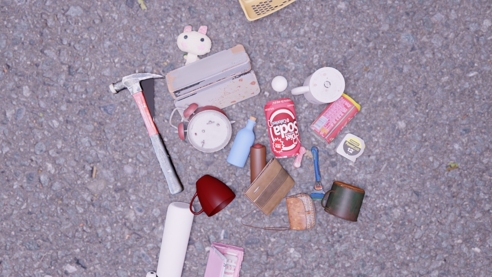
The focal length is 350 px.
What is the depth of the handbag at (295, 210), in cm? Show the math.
Opposite edges: (241, 219), (315, 219)
True size ≈ 19.6 cm
Apparent size = 315 - 241 = 74 px
Distance = focal length × true size / apparent size = 350 × 19.6 / 74 = 92.7 cm
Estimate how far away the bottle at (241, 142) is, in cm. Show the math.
Opposite edges: (254, 117), (234, 165)
True size ≈ 13.5 cm
Apparent size = √((254 - 234)² + (165 - 117)²) = 52 px
Distance = focal length × true size / apparent size = 350 × 13.5 / 52 = 90.9 cm
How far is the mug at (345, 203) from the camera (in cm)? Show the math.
Opposite edges: (323, 195), (361, 206)
True size ≈ 9.8 cm
Apparent size = √((361 - 323)² + (206 - 195)²) = 40 px
Distance = focal length × true size / apparent size = 350 × 9.8 / 40 = 85.8 cm
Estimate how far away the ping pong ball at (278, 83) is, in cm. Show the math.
Opposite edges: (271, 83), (287, 83)
True size ≈ 4.2 cm
Apparent size = 287 - 271 = 16 px
Distance = focal length × true size / apparent size = 350 × 4.2 / 16 = 91.9 cm
